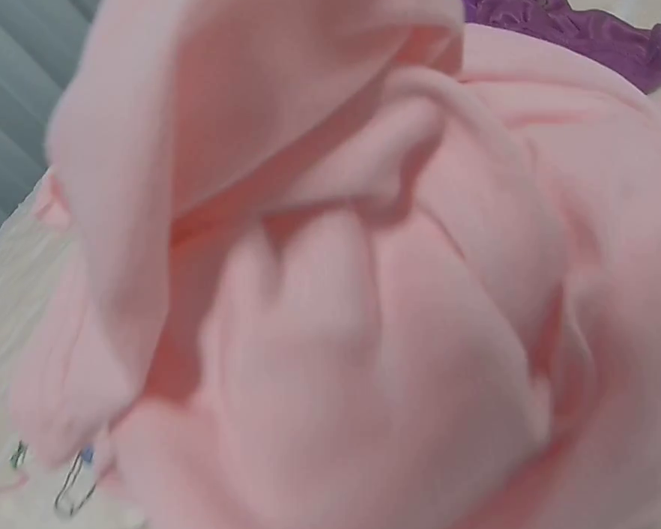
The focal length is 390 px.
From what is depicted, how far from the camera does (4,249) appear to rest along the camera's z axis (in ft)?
1.816

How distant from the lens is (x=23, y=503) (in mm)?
100

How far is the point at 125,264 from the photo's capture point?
48mm

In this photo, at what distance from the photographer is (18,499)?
0.102 m

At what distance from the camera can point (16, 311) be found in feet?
1.037

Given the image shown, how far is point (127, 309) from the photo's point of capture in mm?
50
